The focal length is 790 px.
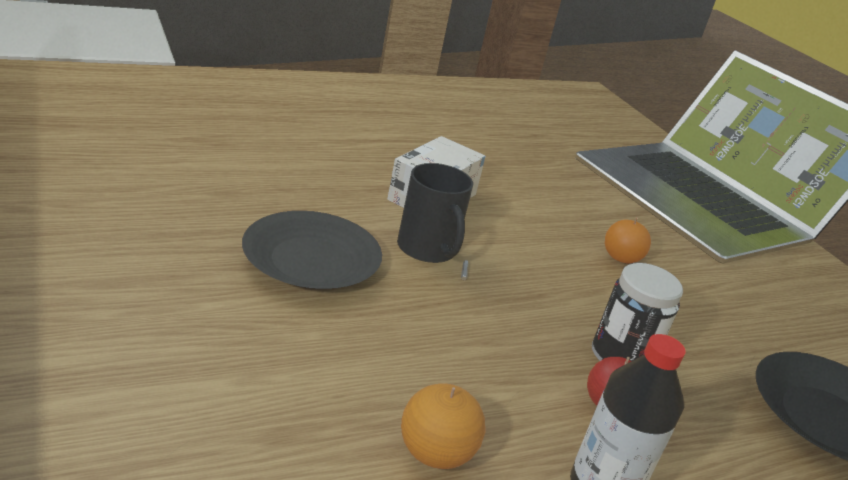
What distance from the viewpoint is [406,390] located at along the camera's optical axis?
0.79 metres

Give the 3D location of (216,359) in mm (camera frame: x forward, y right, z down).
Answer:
(777, -204, 118)

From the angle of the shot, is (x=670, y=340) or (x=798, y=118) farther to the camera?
(x=798, y=118)

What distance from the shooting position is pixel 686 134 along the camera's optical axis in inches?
57.13

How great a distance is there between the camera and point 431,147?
1133 mm

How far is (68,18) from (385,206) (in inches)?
44.95

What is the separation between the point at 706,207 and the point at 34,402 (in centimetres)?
99.9

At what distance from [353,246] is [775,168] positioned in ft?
2.53

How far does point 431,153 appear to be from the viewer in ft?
3.66

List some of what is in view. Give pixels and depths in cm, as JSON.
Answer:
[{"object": "jar", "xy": [637, 311], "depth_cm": 83.2}, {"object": "bottle", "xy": [634, 416], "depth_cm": 65.1}]

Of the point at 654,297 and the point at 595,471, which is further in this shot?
the point at 654,297

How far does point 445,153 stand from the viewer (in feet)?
3.69

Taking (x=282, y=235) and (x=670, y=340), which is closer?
(x=670, y=340)

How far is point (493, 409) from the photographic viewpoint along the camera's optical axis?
2.600 ft

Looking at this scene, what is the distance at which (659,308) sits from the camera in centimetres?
83.1

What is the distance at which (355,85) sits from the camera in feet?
4.78

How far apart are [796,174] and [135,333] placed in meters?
1.05

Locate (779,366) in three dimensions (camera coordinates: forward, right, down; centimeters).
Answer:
(92.2, 41.5, 14.8)
